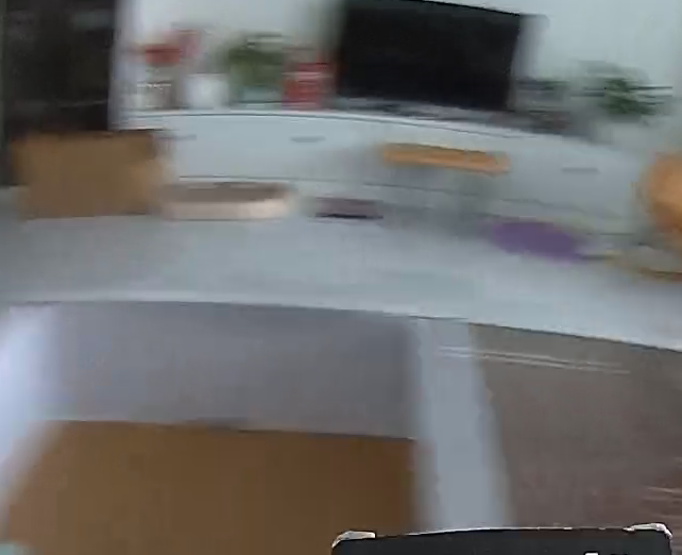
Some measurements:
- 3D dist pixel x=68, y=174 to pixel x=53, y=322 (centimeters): 265.8
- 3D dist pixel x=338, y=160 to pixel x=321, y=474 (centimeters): 260.3
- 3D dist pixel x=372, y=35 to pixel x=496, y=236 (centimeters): 113.7
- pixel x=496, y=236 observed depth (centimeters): 275.8
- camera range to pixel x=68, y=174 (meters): 2.873
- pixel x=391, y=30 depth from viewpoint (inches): 116.1
